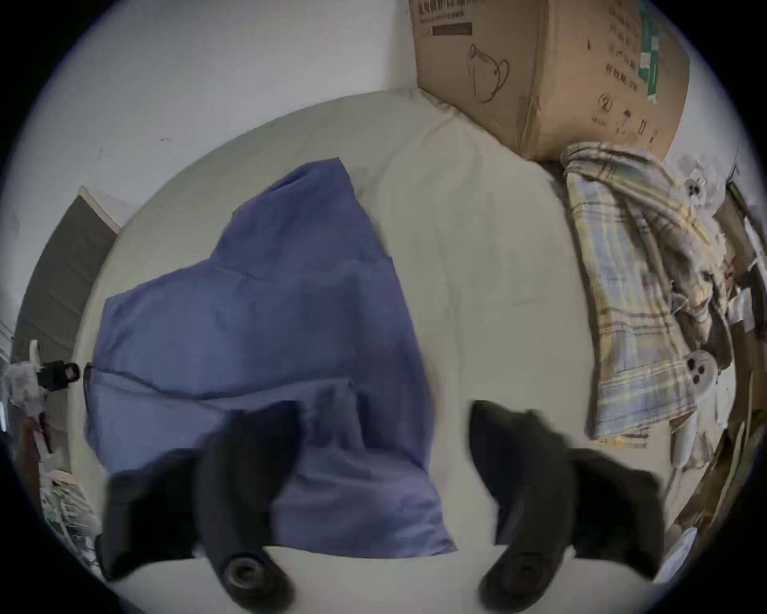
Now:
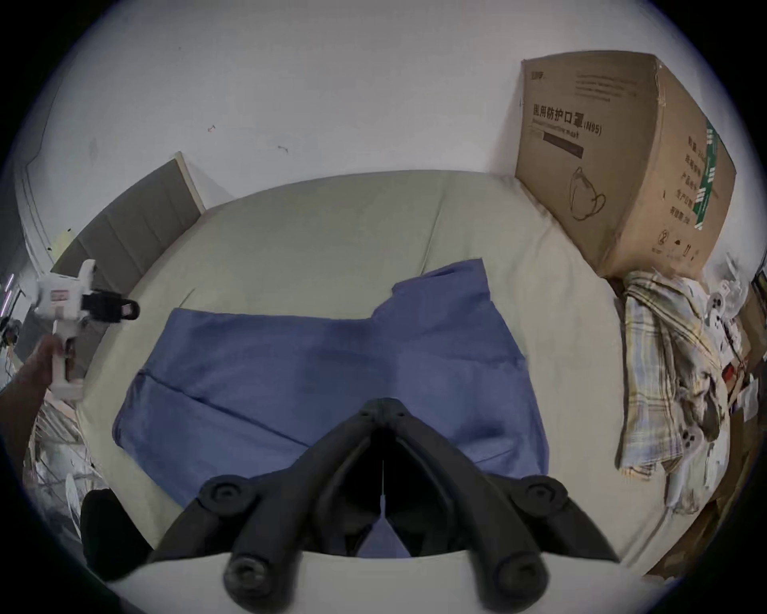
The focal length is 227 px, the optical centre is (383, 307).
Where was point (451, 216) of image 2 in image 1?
[321, 137]
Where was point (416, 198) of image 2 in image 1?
[289, 134]
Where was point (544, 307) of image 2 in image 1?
[430, 199]
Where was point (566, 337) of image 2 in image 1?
[469, 231]
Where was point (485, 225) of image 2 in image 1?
[361, 133]
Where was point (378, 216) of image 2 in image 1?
[244, 166]
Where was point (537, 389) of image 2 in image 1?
[417, 319]
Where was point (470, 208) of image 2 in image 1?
[347, 123]
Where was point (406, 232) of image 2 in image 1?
[265, 171]
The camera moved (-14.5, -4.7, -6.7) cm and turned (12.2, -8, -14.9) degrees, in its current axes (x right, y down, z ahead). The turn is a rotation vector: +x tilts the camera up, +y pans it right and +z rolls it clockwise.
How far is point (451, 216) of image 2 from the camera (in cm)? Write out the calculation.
Match in image 1: (321, 137)
Lens distortion: too large to triangulate
Depth ≈ 48.3 cm
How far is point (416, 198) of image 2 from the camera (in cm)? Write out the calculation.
Match in image 1: (289, 134)
Lens distortion: too large to triangulate
Depth ≈ 56.2 cm
